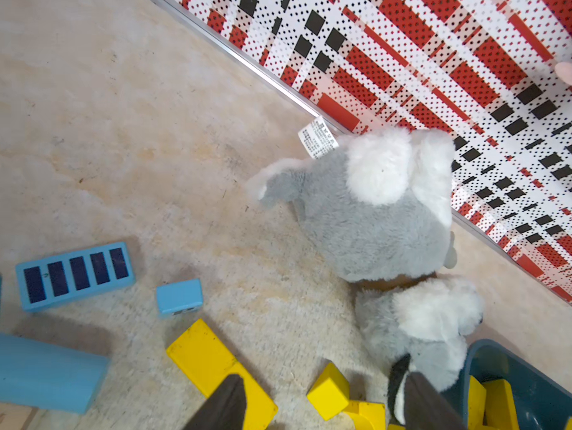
**Question:** Which side of the blue block at (13, 369) needs a block so the grey-and-white plush toy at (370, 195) can't slide sideways into it, right or left, from the camera's view?
**Answer:** right

**Question:** In a nearest-first ordering of the blue block at (13, 369) and the grey-and-white plush toy by distance from the camera, would placing the grey-and-white plush toy second be wrong or correct?
**Answer:** correct

**Question:** Would the grey-and-white plush toy need a longer hook than the blue block at (13, 369) to pull it in to the camera?
**Answer:** yes

